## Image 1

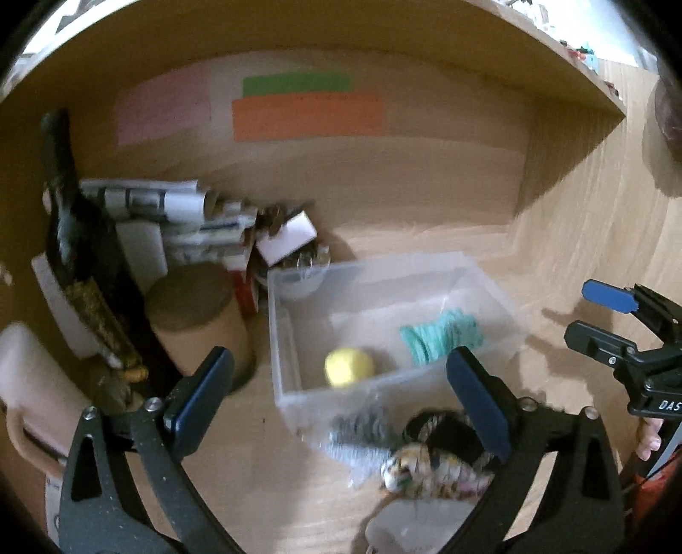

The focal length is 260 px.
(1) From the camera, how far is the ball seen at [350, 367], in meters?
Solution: 0.227 m
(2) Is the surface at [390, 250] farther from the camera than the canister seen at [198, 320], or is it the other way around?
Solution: The surface at [390, 250]
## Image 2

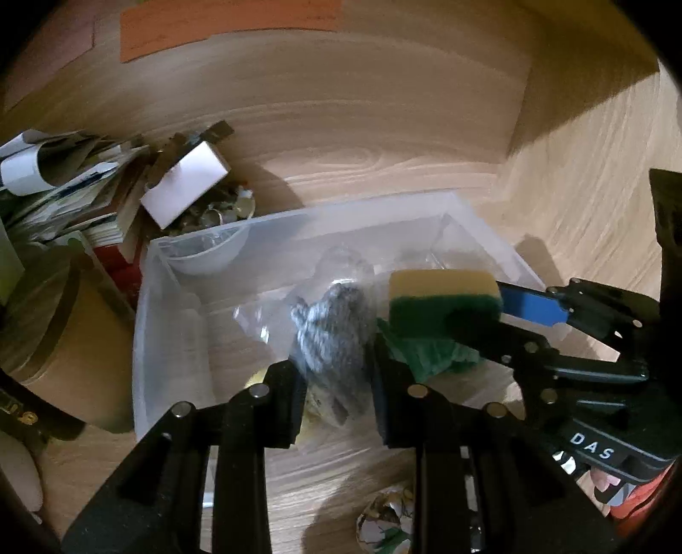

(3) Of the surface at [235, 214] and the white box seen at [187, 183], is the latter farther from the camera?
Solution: No
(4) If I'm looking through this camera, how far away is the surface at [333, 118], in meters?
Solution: 0.242 m
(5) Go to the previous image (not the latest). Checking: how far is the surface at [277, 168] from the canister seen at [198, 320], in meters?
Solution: 0.238 m
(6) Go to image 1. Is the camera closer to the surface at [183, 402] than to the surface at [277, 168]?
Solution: Yes
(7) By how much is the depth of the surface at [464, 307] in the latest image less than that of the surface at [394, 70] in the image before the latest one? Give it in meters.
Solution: 0.157 m
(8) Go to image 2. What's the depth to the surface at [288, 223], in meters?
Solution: 0.181 m
